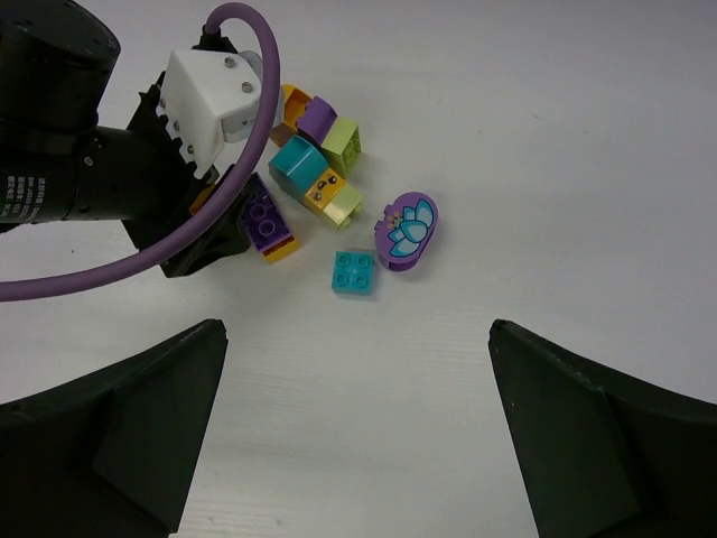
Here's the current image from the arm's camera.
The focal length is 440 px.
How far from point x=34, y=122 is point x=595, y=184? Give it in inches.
15.8 in

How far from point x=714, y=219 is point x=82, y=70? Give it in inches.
18.1 in

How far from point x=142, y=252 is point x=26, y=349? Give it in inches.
10.5 in

